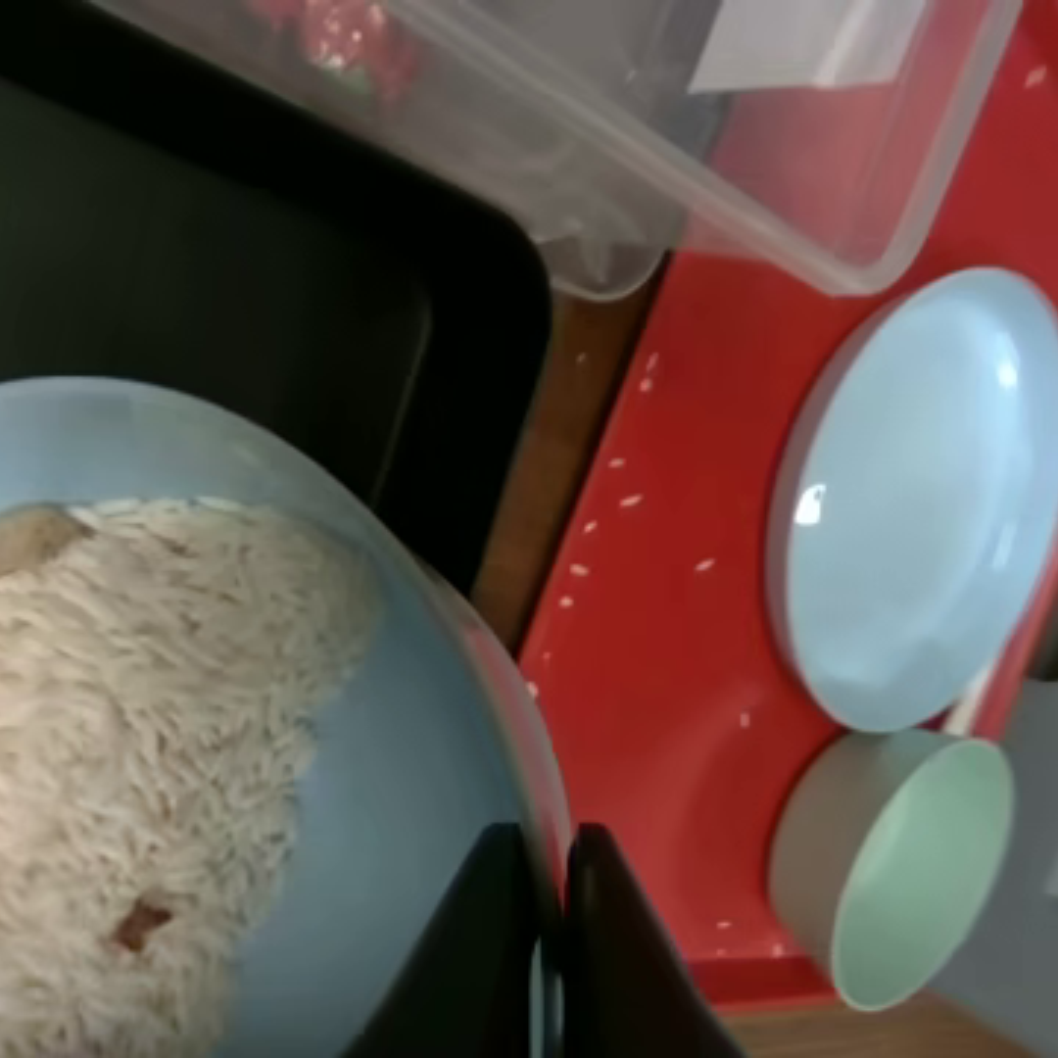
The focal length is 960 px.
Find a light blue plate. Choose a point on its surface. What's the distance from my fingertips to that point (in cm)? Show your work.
Where the fingertips would meet: pixel (543, 870), depth ≈ 9.5 cm
Light blue plate: pixel (921, 480), depth ≈ 38.8 cm
Ahead = object depth − fingertip depth = 38.8 − 9.5 = 29.3 cm
Right of the fingertips ≈ 15.1 cm
Down from the fingertips ≈ -5.5 cm
Straight-line distance = √(ahead² + right² + down²) = √(29.3² + 15.1² + (-5.5)²) = 33.4 cm
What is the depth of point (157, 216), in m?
0.203
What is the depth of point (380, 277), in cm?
23.7
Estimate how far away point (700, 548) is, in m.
0.326
